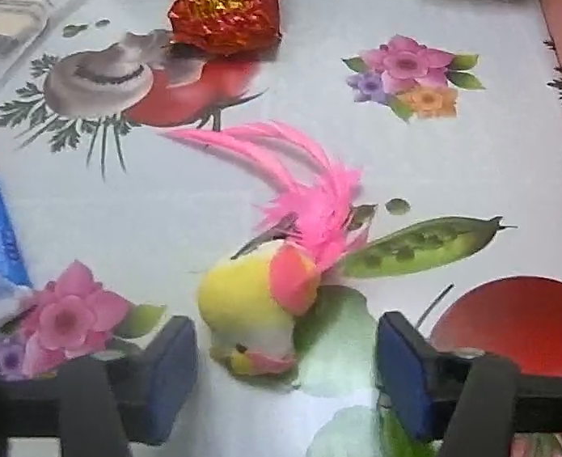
Can you tell how far the point at 191,217 is from the camera? About 21.0 cm
What's the camera's distance to the point at 310,235? About 19.1 cm
From the camera, how far is the point at 19,213? About 21.8 cm
Quick one: the point at 468,251 or the point at 376,32, which is farther out from the camera? The point at 376,32
How long would a straight line from the point at 543,31 to the point at 376,32 be? About 8.5 cm
What depth would a depth sensor at the camera report for the point at 458,325? About 17.7 cm
